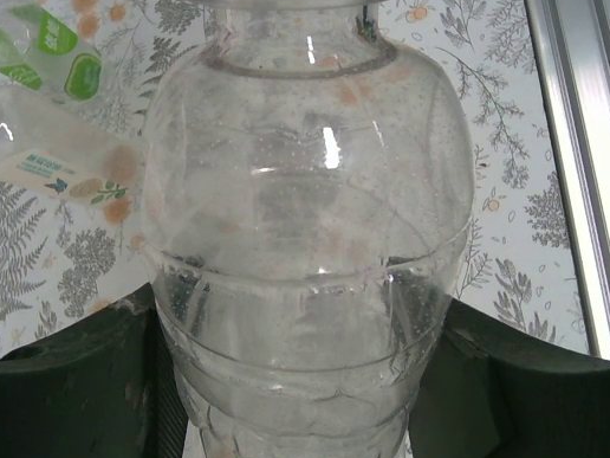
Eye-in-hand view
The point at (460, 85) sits 0.356m from the camera.
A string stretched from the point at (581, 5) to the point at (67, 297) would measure 0.495m.
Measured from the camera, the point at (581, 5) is 0.341m away.
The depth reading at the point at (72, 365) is 0.064m.
